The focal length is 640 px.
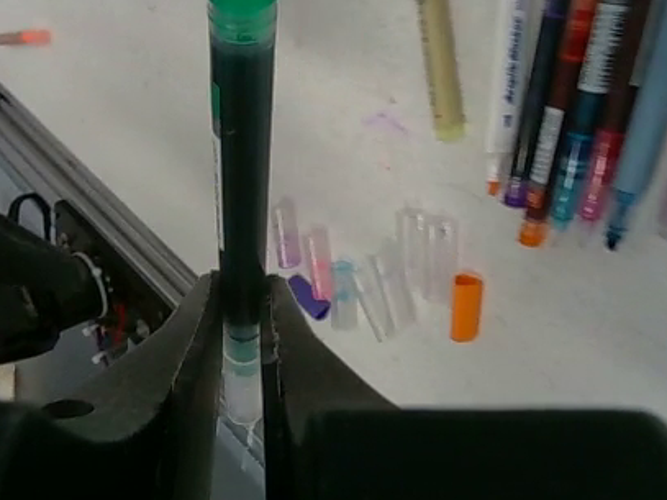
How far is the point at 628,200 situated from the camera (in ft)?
0.780

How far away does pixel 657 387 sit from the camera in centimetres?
26.1

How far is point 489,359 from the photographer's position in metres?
0.313

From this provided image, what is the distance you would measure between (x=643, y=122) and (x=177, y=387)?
0.646 feet

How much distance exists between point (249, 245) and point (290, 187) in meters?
0.253

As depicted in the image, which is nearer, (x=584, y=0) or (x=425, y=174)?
(x=584, y=0)

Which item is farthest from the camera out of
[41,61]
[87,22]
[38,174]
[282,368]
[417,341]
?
[38,174]

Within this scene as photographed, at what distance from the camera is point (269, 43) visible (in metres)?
0.093

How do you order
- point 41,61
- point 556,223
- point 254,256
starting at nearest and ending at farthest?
point 254,256, point 556,223, point 41,61

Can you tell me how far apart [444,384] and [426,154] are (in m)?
0.119

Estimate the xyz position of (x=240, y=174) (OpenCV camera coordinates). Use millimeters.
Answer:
(-16, -13, 110)

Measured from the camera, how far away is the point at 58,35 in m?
0.526

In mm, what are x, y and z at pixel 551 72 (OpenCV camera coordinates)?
(80, -66, 241)

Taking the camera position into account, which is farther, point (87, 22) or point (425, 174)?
point (87, 22)

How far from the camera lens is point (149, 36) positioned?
0.428 metres

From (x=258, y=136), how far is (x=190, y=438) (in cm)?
4.8

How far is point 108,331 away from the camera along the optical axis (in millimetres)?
622

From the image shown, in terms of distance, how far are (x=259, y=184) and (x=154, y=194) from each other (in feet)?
1.301

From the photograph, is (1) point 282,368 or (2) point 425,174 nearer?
(1) point 282,368

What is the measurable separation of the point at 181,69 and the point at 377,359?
0.740 ft

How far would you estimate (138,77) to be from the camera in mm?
454

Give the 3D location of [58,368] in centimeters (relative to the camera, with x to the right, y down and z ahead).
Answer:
(-35.0, 15.0, 79.3)

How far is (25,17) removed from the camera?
560 mm
